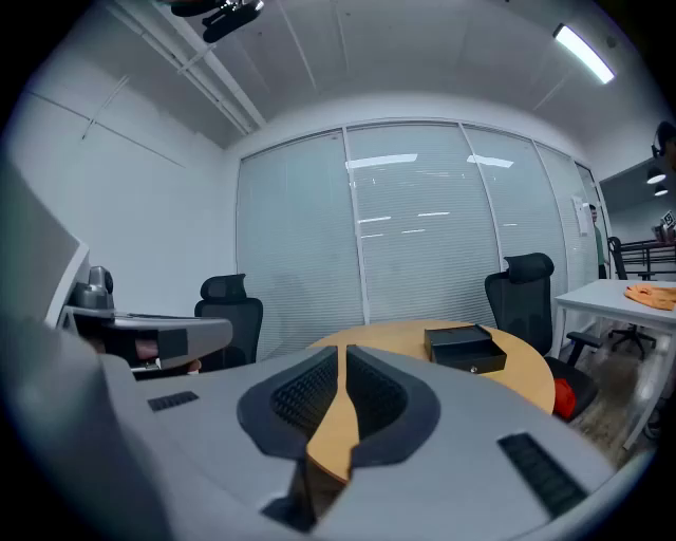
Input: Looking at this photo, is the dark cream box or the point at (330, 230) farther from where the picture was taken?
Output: No dark cream box in this image
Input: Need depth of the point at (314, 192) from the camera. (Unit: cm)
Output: 112.1
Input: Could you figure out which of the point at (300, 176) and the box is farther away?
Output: point at (300, 176)
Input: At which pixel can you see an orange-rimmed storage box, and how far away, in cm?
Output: Orange-rimmed storage box not visible
